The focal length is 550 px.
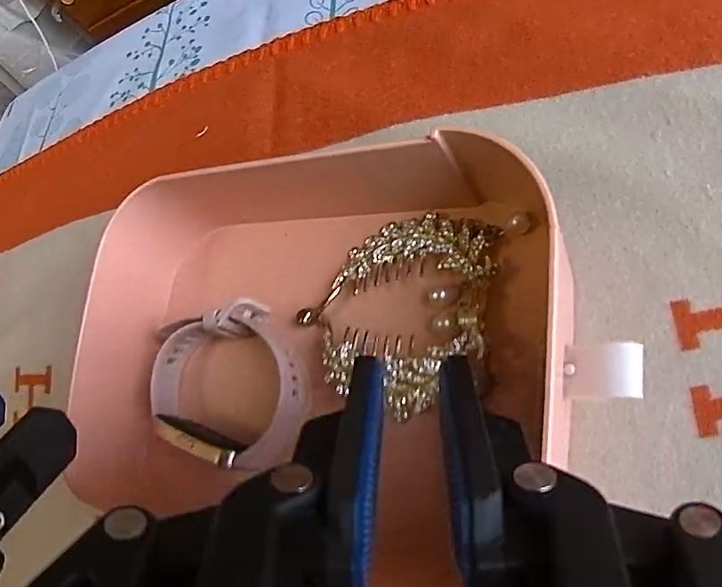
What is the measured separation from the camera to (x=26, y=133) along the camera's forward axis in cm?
37.7

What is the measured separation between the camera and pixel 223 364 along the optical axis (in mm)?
215

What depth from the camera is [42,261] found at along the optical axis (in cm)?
30.6

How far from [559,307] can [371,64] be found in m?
0.155

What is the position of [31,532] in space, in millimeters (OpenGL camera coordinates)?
(-192, -143, -252)

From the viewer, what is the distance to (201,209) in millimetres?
217

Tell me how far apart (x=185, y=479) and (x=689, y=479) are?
0.610ft

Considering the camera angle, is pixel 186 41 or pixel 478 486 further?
pixel 186 41

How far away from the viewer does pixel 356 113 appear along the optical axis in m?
0.224

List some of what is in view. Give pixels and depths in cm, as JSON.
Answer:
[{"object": "pink tray", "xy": [265, 197], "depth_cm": 20.0}, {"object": "pale pink smartwatch", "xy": [229, 383], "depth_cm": 21.2}]

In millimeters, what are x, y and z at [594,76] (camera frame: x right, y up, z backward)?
(88, 81, -181)

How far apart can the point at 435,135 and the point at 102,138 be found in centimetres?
25.3

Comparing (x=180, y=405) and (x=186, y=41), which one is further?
(x=186, y=41)

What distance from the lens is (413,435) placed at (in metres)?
0.174

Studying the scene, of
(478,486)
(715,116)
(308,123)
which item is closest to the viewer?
(478,486)

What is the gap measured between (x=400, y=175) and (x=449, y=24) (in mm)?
95

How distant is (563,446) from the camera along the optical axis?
0.136 metres

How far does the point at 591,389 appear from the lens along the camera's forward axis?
0.426 feet
